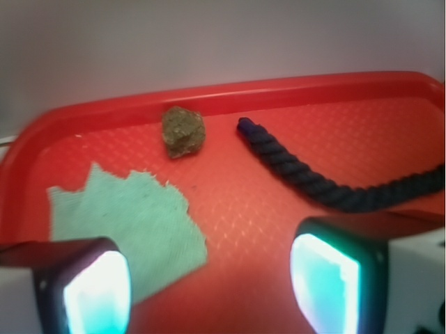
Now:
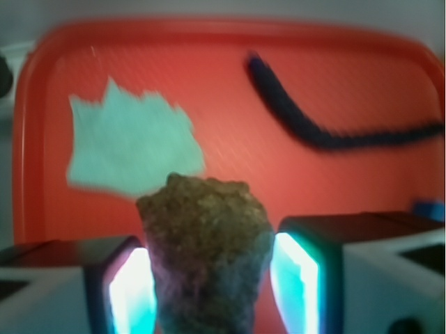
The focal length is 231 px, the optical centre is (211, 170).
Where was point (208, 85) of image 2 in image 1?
[202, 158]
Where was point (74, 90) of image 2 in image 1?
[56, 180]
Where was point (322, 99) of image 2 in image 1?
[332, 154]
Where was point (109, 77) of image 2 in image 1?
[94, 162]
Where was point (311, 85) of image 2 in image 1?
[316, 142]
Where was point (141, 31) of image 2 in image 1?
[127, 113]
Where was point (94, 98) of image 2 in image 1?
[77, 186]
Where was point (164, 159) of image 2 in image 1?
[156, 250]
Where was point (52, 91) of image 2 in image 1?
[34, 183]
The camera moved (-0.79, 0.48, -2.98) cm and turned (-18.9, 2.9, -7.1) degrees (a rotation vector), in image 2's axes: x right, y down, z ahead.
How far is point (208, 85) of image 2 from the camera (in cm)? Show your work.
Match in image 1: (202, 158)
Lens distortion: small
Without the rotation = (202, 158) rotated by (18.9, -2.9, 7.1) degrees = (196, 75)
Shift in x = 196 - 208 = -12 px
Pixels from centre = 196 - 211 = -15 px
Depth = (focal length * move right - pixels from centre * move ahead) / shift = (231 * (-0.79) - (-15) * (-2.98)) / (-12) = (-182.49 - 44.7) / (-12) = -227.19 / (-12) = 18.9 cm
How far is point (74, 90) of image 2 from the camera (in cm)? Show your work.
Match in image 1: (56, 180)
Lens distortion: too large to triangulate
Depth ~ 17.8 cm
